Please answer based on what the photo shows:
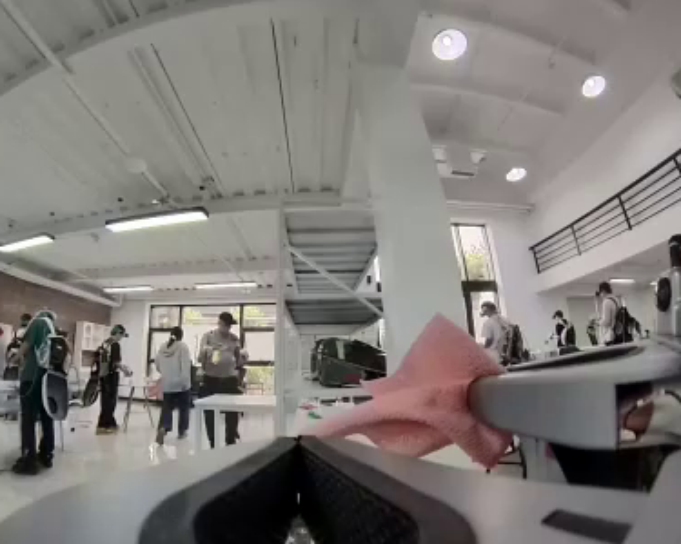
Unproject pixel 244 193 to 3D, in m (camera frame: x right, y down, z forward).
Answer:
(-1.125, -0.966, 3.089)

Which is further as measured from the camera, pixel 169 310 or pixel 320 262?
pixel 169 310

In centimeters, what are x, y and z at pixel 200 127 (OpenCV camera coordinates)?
(-117.4, -130.0, 207.0)

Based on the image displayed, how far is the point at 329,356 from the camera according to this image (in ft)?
4.59

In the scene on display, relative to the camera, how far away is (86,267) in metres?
3.98

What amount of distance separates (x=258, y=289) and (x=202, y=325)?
1283mm

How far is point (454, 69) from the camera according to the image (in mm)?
2086

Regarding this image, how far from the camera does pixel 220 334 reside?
3236 millimetres

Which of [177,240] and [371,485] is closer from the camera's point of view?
[371,485]

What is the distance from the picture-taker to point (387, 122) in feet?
4.52

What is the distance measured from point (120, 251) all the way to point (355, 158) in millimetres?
4092

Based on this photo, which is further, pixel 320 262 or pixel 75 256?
pixel 75 256

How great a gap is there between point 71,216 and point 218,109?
2.75 metres

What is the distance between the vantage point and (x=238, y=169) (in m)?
2.69

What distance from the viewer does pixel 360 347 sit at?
4.848 ft

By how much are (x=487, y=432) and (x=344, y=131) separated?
8.821 ft

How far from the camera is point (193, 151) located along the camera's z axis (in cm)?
229.5
